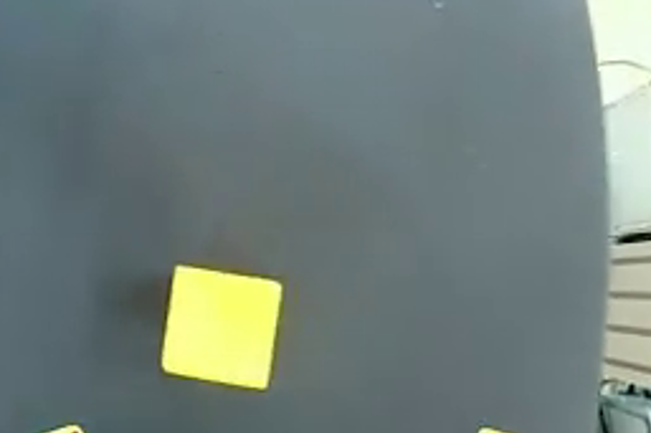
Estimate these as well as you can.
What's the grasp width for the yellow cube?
Looks like 1.2 inches.
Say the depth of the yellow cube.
Somewhere near 5.8 inches.
